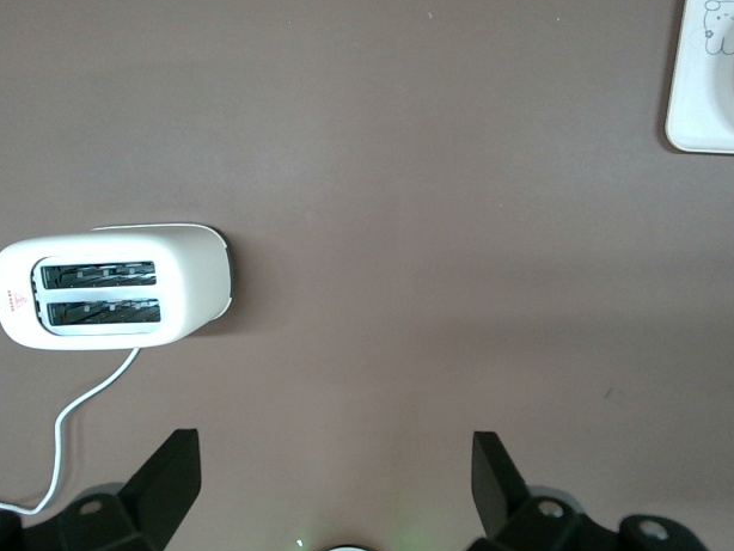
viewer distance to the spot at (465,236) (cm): 64
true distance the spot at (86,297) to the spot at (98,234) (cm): 7
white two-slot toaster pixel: (110,291)
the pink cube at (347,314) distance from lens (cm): pink cube not visible
